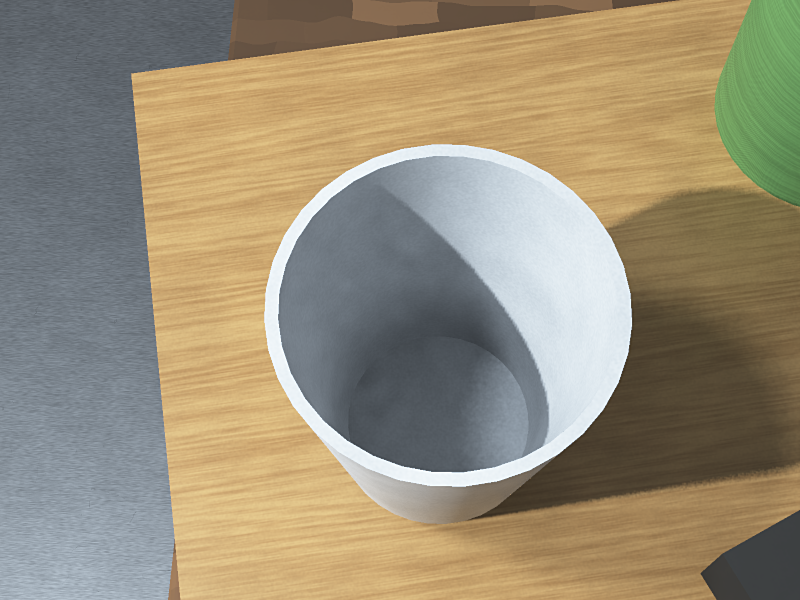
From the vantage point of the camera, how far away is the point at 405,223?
0.332 metres

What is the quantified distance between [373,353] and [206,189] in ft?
0.250

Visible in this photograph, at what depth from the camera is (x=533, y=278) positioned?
339 millimetres

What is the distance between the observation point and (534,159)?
0.412 m

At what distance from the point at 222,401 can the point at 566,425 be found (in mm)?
118

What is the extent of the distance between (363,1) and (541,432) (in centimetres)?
16.2

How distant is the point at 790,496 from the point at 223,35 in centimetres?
104.8

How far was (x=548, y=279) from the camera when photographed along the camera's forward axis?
33.3 cm

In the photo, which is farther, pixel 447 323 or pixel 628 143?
pixel 628 143

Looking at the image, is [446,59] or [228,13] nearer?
[446,59]

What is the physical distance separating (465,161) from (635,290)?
104 mm

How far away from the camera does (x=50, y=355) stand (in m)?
1.207

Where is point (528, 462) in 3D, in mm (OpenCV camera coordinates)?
(27, 34, 283)

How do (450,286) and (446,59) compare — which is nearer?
(450,286)

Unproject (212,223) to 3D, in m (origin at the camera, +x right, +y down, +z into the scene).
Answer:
(-0.056, -0.023, 0.404)

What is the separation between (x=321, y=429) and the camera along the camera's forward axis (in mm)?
286

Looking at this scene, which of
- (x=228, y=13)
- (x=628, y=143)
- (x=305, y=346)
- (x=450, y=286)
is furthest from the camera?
(x=228, y=13)

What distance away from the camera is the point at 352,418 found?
0.377 metres

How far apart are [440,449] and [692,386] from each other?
0.246ft

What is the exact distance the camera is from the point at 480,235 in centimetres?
33.7

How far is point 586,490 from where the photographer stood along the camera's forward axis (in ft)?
1.225

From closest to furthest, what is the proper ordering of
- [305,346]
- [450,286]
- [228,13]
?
[305,346], [450,286], [228,13]

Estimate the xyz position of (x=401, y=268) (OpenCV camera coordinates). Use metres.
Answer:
(0.000, -0.008, 0.350)
